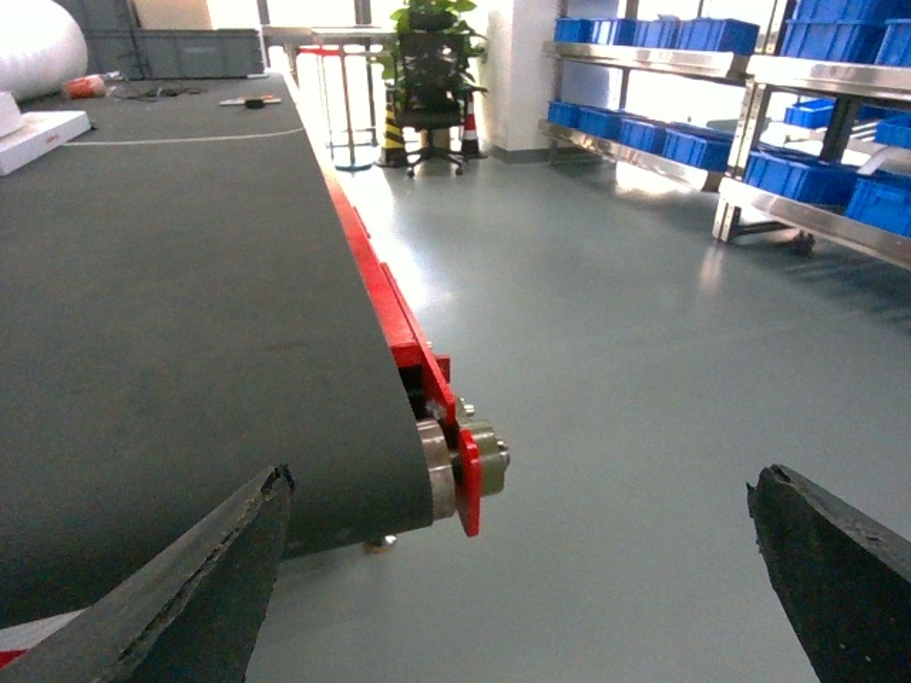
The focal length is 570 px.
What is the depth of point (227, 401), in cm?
48.9
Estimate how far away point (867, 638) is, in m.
0.08
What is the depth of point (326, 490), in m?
0.42
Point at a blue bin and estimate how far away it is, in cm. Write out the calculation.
Position in the image: (827, 41)
Opposite edges: (785, 38), (880, 43)
Size in pixels = sqrt((880 - 785)^2 + (43 - 38)^2) = 95 px
Physical size: about 37.6 cm
Distance from the camera = focal length * physical size / size in pixels = 570 * 37.6 / 95 = 225.6 cm
